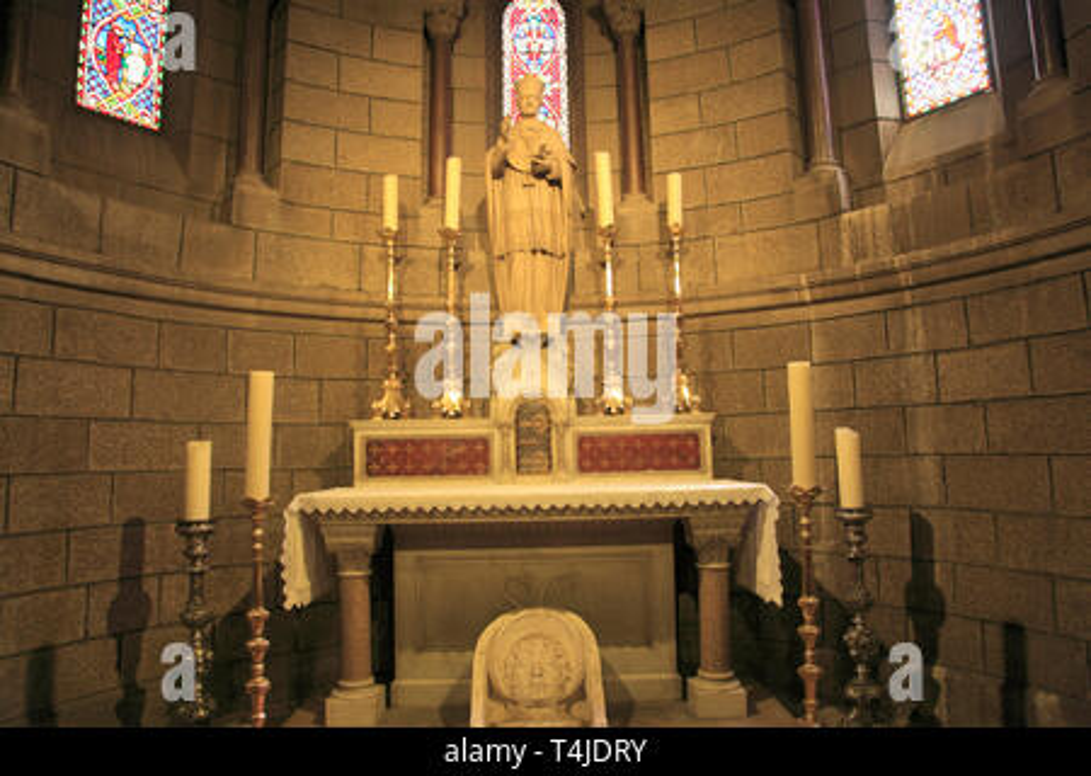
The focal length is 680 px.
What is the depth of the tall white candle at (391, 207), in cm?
434.8
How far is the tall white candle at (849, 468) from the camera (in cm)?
292.8
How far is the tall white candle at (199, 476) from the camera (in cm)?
288.1
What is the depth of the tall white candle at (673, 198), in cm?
423.8
